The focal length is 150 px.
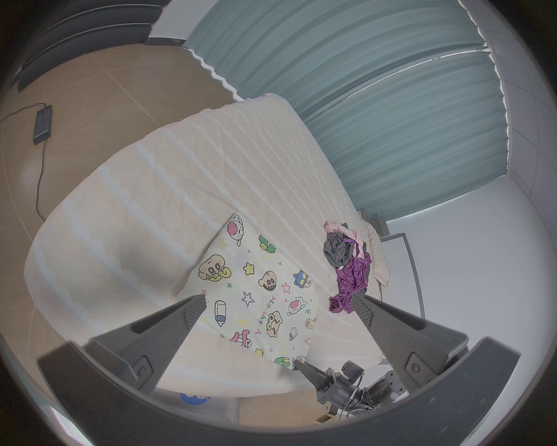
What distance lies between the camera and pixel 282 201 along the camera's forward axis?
45.9cm

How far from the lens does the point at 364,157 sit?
1.389 meters

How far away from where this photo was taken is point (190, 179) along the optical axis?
25.3 centimetres

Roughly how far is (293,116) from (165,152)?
3.188ft

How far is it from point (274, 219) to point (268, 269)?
153 millimetres

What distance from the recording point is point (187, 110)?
759mm

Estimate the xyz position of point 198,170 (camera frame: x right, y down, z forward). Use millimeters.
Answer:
(-160, -104, 271)

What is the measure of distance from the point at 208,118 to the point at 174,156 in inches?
7.20

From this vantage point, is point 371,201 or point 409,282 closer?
point 409,282

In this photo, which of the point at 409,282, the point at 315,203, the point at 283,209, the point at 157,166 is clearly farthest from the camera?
the point at 409,282

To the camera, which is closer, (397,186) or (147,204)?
(147,204)

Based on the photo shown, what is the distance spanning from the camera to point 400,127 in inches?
40.97

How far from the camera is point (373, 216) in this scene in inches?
77.56

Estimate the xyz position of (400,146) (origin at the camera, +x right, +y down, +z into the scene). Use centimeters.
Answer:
(125.2, -78.2, 117.3)

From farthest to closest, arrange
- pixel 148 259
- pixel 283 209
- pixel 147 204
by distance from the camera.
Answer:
pixel 283 209
pixel 147 204
pixel 148 259

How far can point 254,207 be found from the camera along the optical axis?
35.9 centimetres

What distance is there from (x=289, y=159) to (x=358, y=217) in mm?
1210

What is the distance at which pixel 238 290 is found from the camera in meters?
0.217

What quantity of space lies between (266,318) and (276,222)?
236 mm

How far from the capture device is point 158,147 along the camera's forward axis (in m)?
0.215

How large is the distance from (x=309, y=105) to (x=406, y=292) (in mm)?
2106

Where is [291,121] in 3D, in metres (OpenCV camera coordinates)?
(0.087, -0.636, 0.835)

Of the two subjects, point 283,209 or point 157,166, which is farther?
point 283,209
